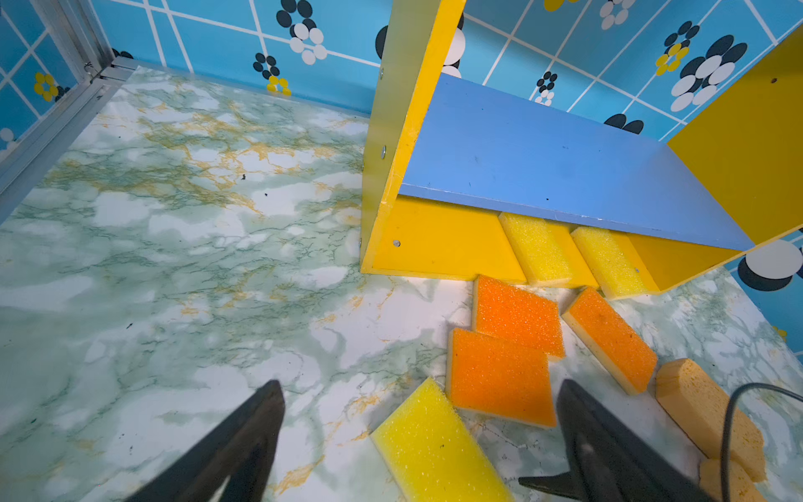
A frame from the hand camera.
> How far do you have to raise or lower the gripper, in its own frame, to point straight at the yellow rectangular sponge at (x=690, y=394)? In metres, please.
0.232 down
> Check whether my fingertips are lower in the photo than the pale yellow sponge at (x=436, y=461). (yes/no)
no
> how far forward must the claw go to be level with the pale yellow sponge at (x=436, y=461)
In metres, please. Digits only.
0.072
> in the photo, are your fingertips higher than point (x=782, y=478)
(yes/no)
yes
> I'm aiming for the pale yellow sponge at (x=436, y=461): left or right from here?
right
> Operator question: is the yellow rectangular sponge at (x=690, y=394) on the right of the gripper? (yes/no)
yes
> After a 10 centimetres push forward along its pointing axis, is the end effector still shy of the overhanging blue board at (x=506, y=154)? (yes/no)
yes
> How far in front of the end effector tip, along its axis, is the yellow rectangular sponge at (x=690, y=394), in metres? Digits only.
0.163
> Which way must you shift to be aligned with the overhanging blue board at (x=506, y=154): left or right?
right
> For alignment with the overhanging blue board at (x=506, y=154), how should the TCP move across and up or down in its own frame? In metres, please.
0.099 right / 0.025 up
